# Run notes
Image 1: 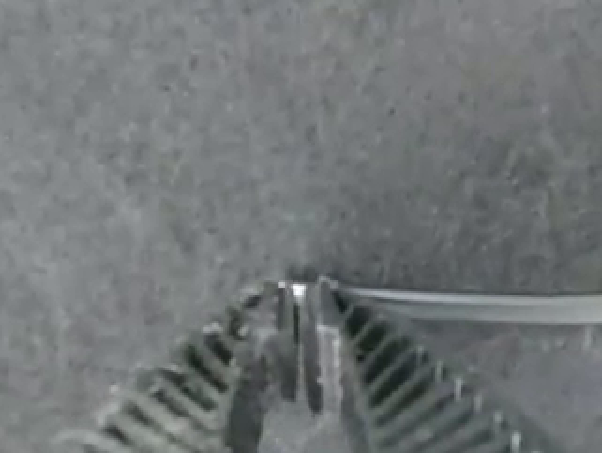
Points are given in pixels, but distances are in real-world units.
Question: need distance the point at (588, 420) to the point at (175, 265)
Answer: 7.1 centimetres

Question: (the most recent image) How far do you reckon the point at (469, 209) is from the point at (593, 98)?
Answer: 2.5 centimetres

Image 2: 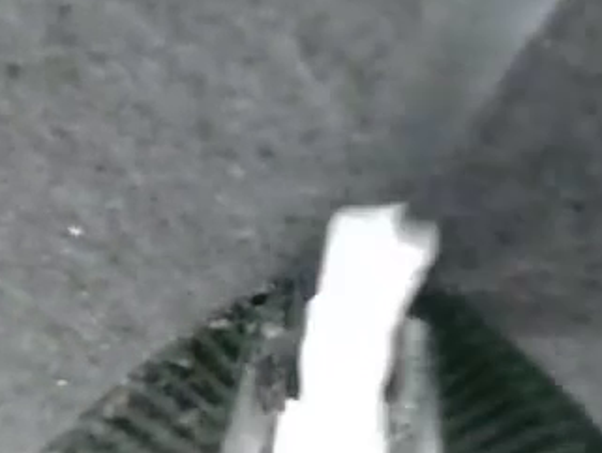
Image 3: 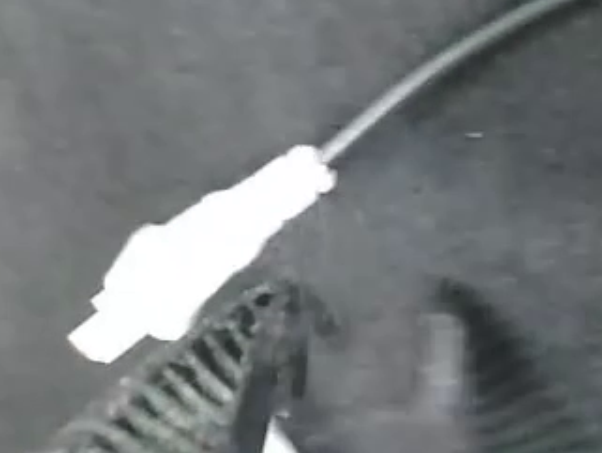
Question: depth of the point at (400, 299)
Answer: 14.9 centimetres

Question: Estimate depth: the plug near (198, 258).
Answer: 15.1 centimetres

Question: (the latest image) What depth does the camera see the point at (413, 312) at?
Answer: 14.9 centimetres

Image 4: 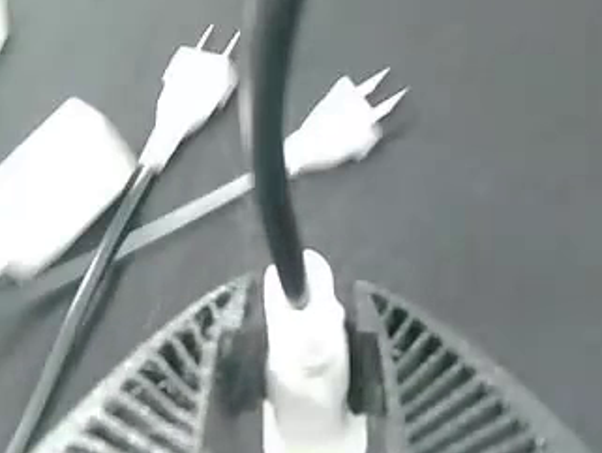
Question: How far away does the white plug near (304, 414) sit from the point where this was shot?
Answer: 12.8 centimetres

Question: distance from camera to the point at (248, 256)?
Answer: 27.9 centimetres

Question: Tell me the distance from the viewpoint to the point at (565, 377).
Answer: 23.2 centimetres

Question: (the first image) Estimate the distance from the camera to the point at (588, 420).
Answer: 13.7 centimetres

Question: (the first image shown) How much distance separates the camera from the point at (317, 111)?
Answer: 12.7 centimetres

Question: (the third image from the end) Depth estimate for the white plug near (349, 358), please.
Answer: 11.4 centimetres

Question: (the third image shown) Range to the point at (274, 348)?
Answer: 11.8 centimetres

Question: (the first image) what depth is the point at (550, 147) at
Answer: 12.8 centimetres

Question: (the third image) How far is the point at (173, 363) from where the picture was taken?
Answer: 11.1 centimetres

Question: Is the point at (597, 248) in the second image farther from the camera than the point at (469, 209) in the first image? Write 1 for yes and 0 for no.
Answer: 0

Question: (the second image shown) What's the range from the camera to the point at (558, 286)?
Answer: 10.9 centimetres

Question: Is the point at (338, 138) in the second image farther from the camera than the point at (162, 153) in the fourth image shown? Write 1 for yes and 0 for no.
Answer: 0

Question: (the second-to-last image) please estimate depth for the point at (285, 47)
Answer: 13.9 centimetres

